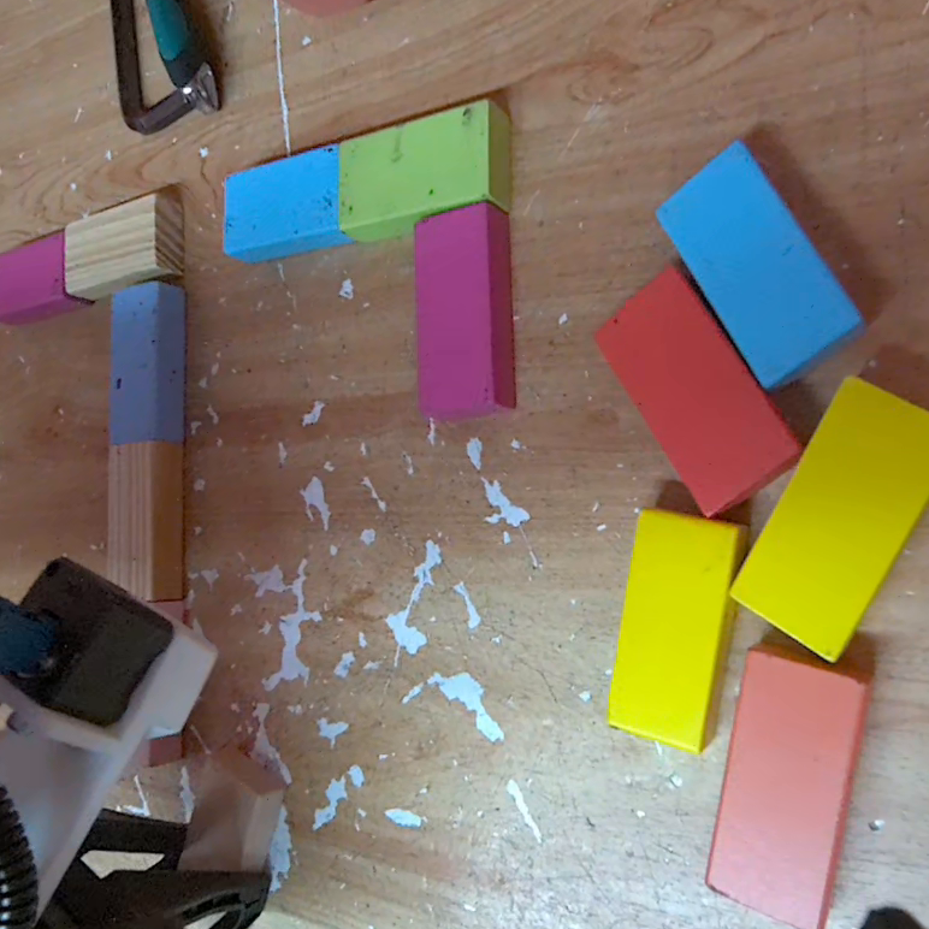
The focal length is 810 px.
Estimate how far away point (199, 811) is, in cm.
30.3
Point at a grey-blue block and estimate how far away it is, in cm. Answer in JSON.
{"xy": [761, 276], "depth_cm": 21.4}
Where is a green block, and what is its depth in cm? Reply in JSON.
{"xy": [432, 165], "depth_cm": 26.4}
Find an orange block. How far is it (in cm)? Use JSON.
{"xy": [802, 711], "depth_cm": 20.3}
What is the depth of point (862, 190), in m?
0.215
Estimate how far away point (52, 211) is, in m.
0.390
